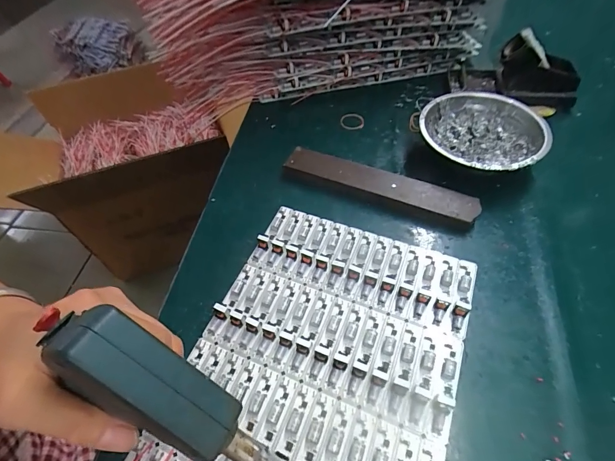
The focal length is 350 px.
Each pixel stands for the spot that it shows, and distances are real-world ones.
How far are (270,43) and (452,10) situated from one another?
0.225 m

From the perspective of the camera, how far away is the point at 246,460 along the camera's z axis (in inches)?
6.39

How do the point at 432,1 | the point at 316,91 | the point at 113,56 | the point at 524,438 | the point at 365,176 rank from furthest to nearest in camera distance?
1. the point at 113,56
2. the point at 316,91
3. the point at 432,1
4. the point at 365,176
5. the point at 524,438

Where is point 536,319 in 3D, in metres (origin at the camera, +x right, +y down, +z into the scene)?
(0.182, 0.070, 0.275)

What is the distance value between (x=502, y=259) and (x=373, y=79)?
0.303 meters

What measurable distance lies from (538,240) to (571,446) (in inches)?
6.56

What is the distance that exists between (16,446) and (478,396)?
351 millimetres

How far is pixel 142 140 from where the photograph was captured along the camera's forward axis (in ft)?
3.506

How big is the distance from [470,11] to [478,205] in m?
0.269

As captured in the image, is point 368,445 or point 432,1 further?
point 432,1

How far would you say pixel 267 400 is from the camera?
0.818 ft

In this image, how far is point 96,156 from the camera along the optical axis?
1.042 m

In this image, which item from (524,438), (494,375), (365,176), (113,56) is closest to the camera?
(524,438)

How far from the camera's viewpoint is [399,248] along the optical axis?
0.321 meters

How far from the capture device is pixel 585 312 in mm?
276

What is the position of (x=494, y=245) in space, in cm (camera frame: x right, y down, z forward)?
(17.3, 1.4, 31.9)

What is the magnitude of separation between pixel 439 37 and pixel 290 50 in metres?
0.189

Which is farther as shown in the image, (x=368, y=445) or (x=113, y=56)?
(x=113, y=56)

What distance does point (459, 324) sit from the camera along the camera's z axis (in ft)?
0.892

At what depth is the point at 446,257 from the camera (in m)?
0.312

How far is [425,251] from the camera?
0.318 meters

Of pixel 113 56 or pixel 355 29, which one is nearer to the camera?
pixel 355 29

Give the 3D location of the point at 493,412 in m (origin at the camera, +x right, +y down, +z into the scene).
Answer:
(0.129, 0.126, 0.240)
